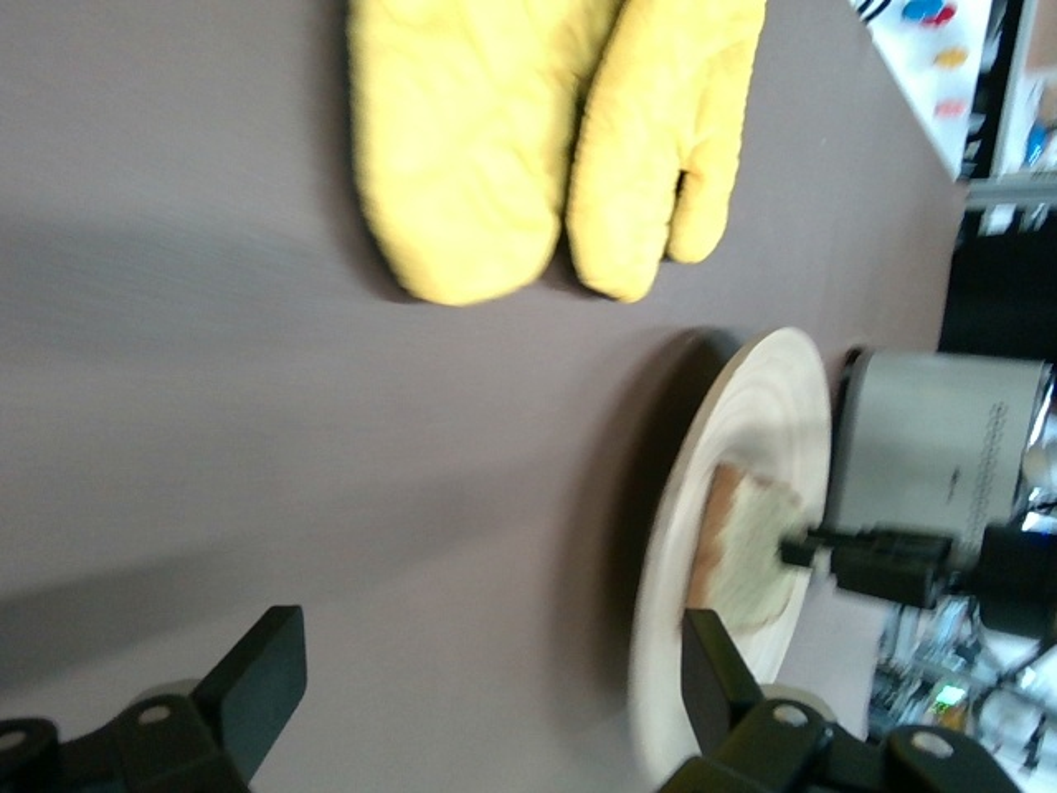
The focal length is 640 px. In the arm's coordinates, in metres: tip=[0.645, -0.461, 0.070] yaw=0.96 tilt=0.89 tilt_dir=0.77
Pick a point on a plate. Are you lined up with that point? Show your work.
Plate: pixel (763, 407)
Where the gripper would land, going straight down: (340, 569)
Gap right in the picture ≈ 0.296 m
Gap up in the picture ≈ -0.001 m
Picture right, in the arm's axes = (cos(yaw), sin(yaw)) = (cos(0.96), sin(0.96)) = (0.574, 0.819)
Picture up, in the arm's axes = (-sin(yaw), cos(yaw)) = (-0.819, 0.574)
Move = gap right * picture right + gap up * picture up = 0.296 * (0.574, 0.819) + (-0.001) * (-0.819, 0.574) = (0.171, 0.242) m
New position = tip + move = (0.645, -0.461) + (0.171, 0.242) = (0.816, -0.219) m
Distance to move = sqrt(0.171^2 + 0.242^2) = 0.296 m
Lined up (within 0.02 m)? 0.296 >= 0.02, so no
